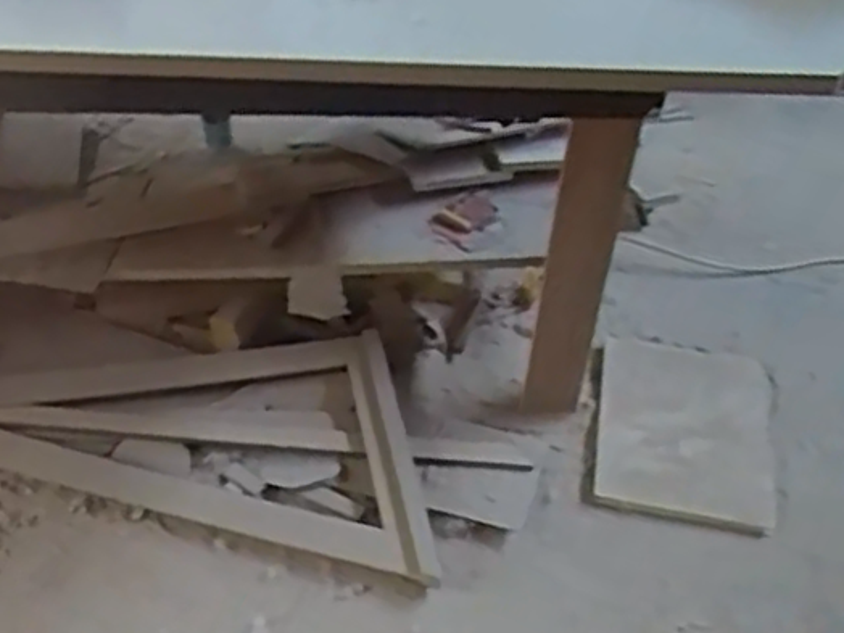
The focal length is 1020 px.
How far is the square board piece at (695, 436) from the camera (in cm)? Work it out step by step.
Edges: (683, 347), (683, 519)
Real span ≈ 27.8 cm
Apparent span = 519 − 347 = 172 px
Distance = focal length × real span / apparent span = 1020 × 27.8 / 172 = 164.9 cm
